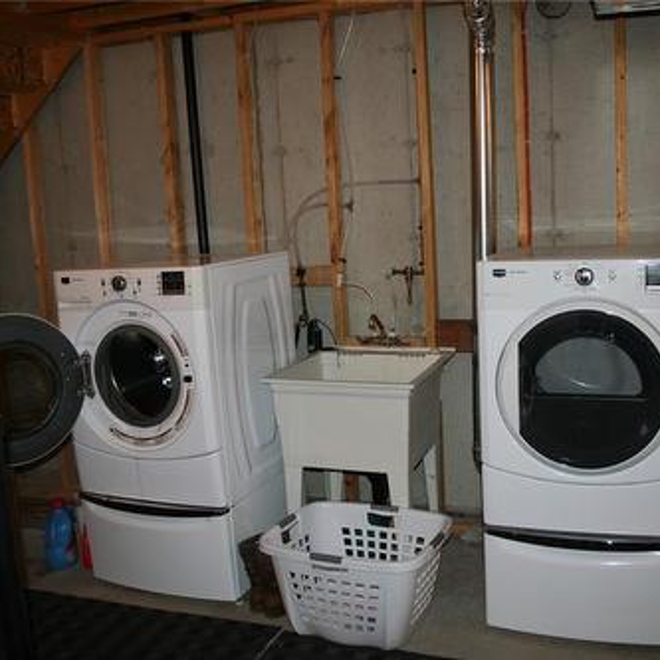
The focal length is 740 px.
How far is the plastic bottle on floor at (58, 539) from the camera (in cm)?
336.7
